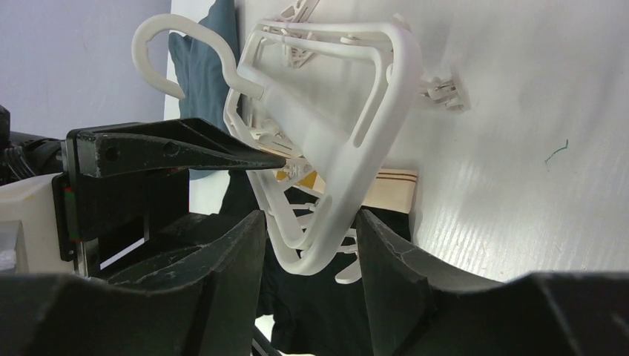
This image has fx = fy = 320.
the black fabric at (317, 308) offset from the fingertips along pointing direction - 29 millimetres
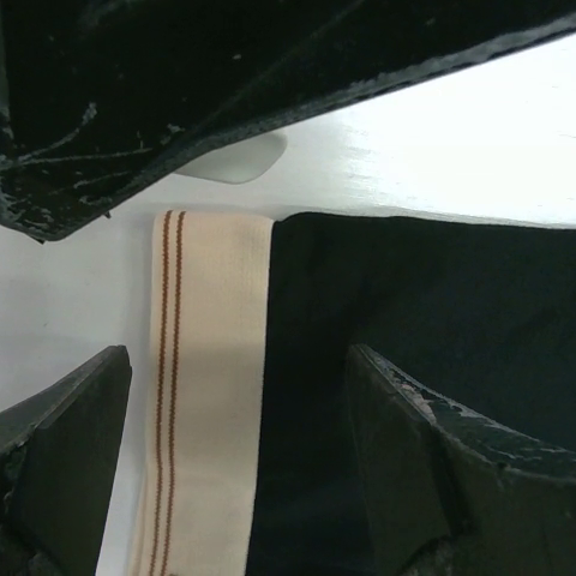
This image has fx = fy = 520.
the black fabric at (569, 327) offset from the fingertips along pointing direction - 9 millimetres
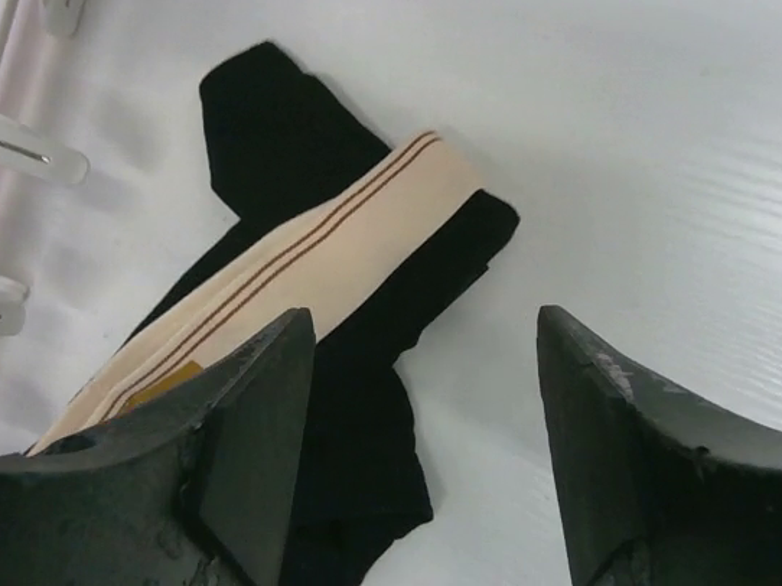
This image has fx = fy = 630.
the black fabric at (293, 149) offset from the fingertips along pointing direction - 111 millimetres
